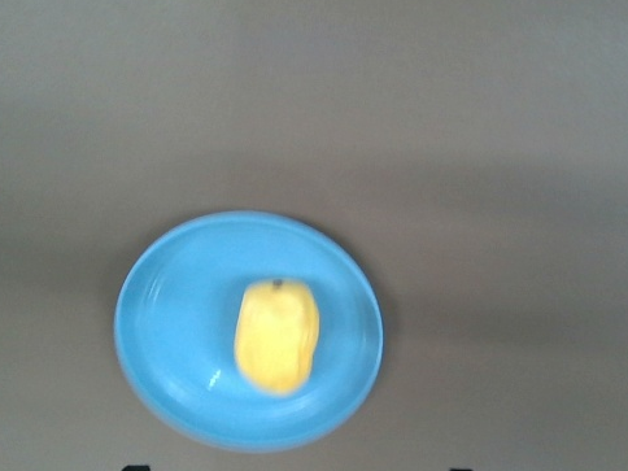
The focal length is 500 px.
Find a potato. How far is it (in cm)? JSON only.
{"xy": [275, 334], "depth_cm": 35.1}
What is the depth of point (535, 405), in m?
0.44
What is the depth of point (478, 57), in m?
0.33
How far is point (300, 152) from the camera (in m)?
0.35
